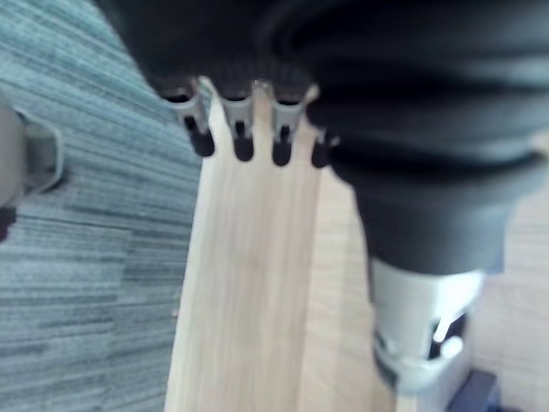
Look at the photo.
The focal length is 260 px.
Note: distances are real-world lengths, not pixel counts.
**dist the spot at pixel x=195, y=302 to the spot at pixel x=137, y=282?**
107 millimetres

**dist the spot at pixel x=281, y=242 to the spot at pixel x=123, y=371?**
386 millimetres

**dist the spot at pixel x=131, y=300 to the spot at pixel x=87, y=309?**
65 millimetres

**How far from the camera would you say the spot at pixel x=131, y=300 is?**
469 millimetres

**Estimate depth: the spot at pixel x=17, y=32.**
367 millimetres

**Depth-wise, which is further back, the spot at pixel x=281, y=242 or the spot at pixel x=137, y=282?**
the spot at pixel x=281, y=242

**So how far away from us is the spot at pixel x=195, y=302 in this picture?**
494 millimetres

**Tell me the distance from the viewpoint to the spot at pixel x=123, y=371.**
454 millimetres

